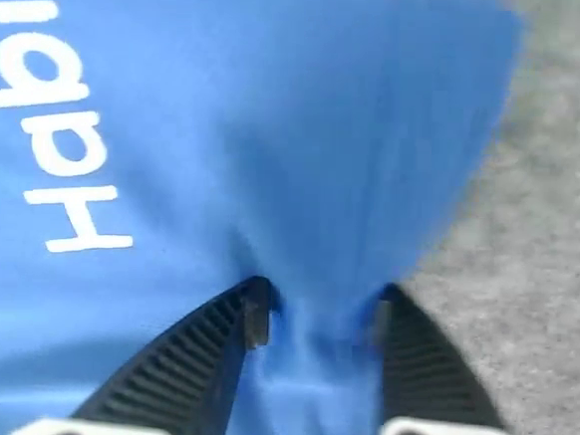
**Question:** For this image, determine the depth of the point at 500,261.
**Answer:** The depth is 11.5 centimetres.

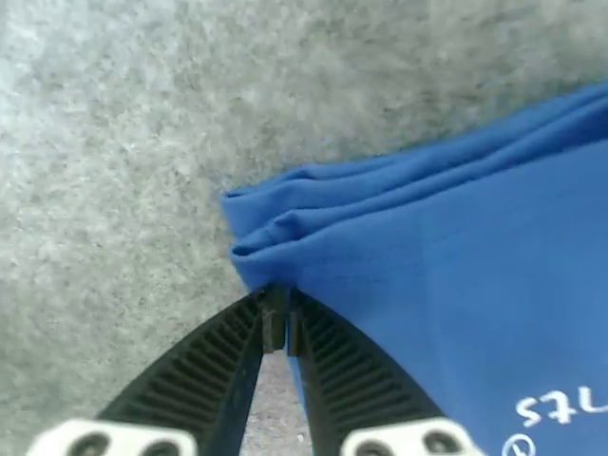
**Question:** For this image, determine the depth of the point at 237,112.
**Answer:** The depth is 11.8 centimetres.

